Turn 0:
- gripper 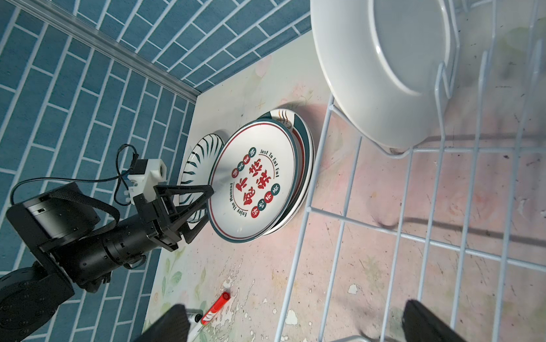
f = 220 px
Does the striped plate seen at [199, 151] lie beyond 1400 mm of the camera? No.
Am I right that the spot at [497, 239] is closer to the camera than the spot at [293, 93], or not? Yes.
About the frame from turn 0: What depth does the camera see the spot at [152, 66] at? That's 699 mm.
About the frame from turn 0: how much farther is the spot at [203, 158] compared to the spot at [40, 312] Looks like 339 mm.
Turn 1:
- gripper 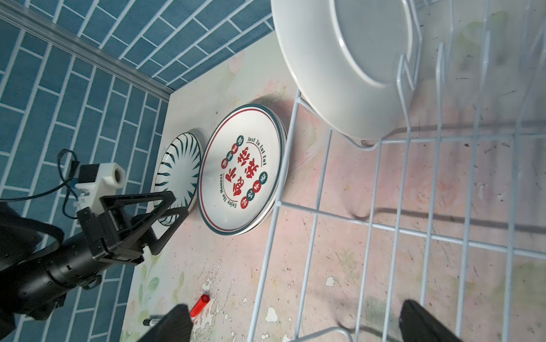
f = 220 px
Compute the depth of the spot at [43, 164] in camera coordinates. 558 mm or so.
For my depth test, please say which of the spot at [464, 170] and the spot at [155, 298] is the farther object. The spot at [155, 298], it's more distant.
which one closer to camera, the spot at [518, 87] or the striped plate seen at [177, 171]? I'd say the spot at [518, 87].
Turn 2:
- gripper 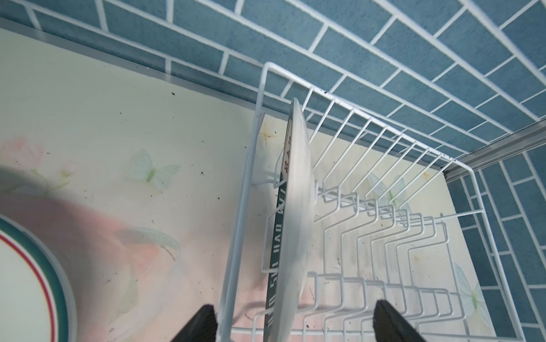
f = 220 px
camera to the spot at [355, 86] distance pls Looks like 334 mm.
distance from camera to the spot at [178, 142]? I'd estimate 268 mm.
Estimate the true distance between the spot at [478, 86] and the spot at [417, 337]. They're about 417 mm apart.
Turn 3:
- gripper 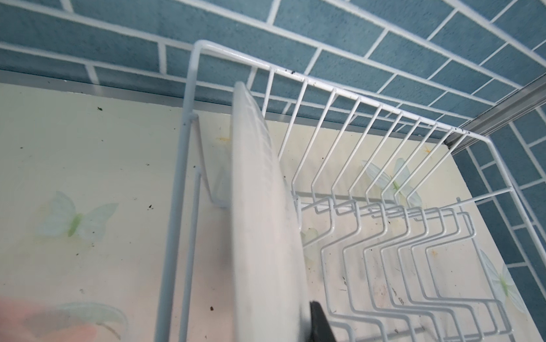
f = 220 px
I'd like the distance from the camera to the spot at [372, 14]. Roughly 230 mm from the viewpoint.
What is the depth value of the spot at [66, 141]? The spot at [66, 141] sits about 205 mm away.
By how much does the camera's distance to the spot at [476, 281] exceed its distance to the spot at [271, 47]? It's 53 mm farther away.
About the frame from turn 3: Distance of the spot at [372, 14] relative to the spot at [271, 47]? I'd say 109 mm.
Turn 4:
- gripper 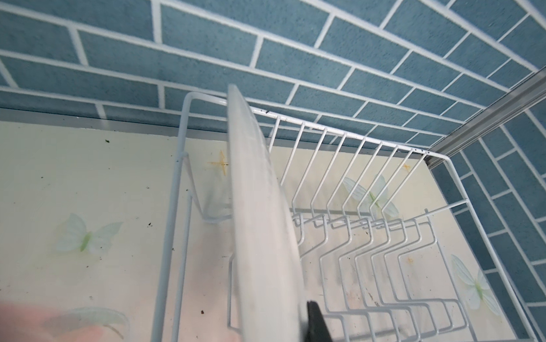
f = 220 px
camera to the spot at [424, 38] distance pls Somewhere near 270 mm.
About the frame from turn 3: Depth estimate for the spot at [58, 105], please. Depth: 216 mm.
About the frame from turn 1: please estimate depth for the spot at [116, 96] 678 mm from the camera.
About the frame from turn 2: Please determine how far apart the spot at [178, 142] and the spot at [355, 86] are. It's about 259 mm.
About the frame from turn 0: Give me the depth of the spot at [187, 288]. Close to 491 mm.
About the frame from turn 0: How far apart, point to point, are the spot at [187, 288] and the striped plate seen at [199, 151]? ~310 mm
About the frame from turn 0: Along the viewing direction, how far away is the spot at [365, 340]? The depth is 217 mm.
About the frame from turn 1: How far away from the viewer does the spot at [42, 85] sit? Close to 575 mm.
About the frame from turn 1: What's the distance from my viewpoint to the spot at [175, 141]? Around 584 mm.
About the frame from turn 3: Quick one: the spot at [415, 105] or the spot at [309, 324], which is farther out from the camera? the spot at [415, 105]
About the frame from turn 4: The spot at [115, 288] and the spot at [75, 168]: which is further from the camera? I'd go with the spot at [75, 168].
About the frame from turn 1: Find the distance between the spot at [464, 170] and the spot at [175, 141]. approx 578 mm
